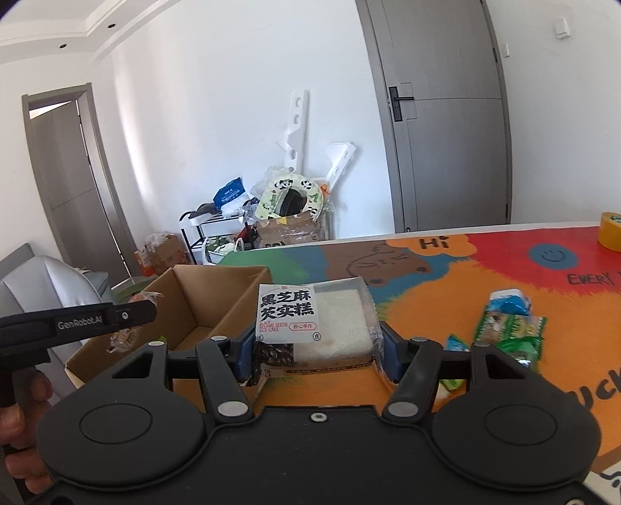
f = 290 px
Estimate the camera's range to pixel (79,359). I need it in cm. 20.3cm
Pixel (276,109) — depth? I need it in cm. 174.7cm
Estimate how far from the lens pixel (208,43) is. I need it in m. 1.578m
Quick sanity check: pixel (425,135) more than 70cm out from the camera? Yes
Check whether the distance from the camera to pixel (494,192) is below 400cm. Yes
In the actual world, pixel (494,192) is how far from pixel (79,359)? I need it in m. 2.124m
